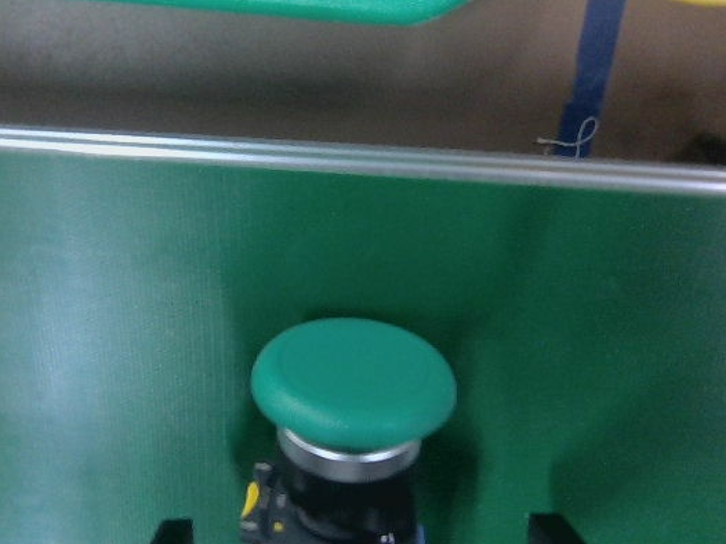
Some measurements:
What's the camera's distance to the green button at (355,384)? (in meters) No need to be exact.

Roughly 0.13 meters from the viewpoint.

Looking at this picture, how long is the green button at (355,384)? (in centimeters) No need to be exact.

It measures roughly 4 centimeters.

